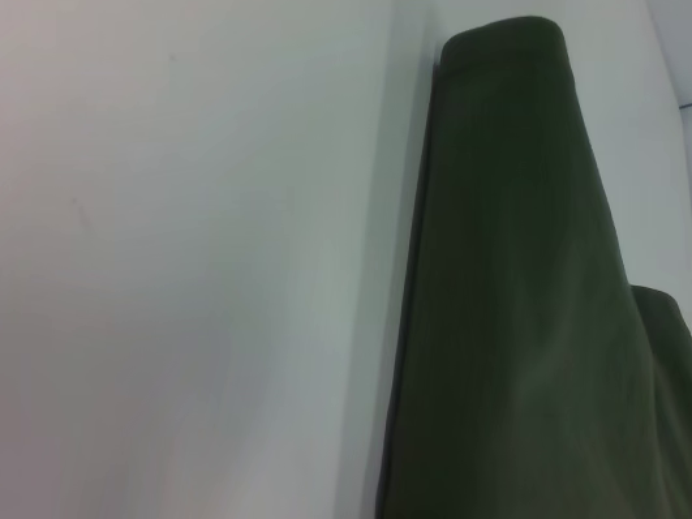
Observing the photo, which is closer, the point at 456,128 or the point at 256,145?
the point at 256,145

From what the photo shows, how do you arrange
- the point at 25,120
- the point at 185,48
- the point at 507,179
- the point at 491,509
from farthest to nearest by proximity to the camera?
the point at 507,179 > the point at 491,509 > the point at 185,48 > the point at 25,120

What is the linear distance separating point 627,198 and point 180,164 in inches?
20.84

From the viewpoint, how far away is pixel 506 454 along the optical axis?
0.217 meters

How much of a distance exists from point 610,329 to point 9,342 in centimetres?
21.7

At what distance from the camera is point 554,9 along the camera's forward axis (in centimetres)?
52.3

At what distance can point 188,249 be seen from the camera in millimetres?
166

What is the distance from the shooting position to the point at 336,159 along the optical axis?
8.97 inches

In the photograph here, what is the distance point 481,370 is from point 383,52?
4.47 inches

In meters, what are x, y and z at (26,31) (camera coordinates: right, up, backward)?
(-0.055, 0.040, -0.140)

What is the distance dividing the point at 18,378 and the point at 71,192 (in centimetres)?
3.4

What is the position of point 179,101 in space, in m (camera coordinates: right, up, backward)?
(-0.036, 0.034, -0.172)

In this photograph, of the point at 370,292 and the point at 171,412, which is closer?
the point at 171,412

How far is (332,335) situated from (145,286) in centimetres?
6.7

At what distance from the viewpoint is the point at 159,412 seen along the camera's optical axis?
0.150m

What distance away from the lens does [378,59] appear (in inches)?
10.40

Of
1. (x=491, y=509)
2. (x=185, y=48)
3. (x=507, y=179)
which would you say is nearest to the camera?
(x=185, y=48)

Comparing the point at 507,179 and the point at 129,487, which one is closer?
the point at 129,487

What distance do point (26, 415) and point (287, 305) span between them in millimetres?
77

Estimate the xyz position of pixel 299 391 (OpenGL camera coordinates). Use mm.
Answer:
(-11, -32, -191)

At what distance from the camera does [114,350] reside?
0.471 feet

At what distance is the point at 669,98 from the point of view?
1027mm

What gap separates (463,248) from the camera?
251mm
